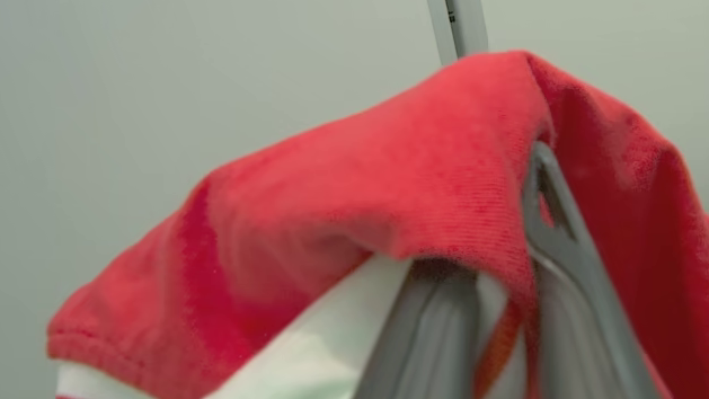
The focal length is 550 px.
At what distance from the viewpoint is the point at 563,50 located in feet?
2.459

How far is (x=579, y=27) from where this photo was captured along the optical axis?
756 millimetres

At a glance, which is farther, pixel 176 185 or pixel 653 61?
pixel 653 61

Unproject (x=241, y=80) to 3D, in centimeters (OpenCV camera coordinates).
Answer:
(-10.8, -11.8, 57.6)

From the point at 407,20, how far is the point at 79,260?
0.403 meters

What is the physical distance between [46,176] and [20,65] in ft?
0.300

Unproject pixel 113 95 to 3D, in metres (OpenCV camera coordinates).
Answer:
(-0.205, -0.092, 0.532)

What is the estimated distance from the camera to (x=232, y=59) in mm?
569

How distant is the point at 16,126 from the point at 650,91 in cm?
84.6

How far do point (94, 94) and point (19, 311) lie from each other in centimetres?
18.6

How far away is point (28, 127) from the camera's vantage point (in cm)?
50.9

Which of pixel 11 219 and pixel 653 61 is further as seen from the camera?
pixel 653 61

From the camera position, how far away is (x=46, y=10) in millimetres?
499

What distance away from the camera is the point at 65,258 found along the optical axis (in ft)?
1.762

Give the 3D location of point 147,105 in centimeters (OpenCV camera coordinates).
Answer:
(-18.1, -8.6, 54.4)

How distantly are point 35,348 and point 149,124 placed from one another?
0.672 feet

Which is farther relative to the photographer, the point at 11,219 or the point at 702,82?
the point at 702,82

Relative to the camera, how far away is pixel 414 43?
0.655 meters

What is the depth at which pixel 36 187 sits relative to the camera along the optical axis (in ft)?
1.700

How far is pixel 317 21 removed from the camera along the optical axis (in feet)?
1.968

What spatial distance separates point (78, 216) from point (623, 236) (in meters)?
0.505
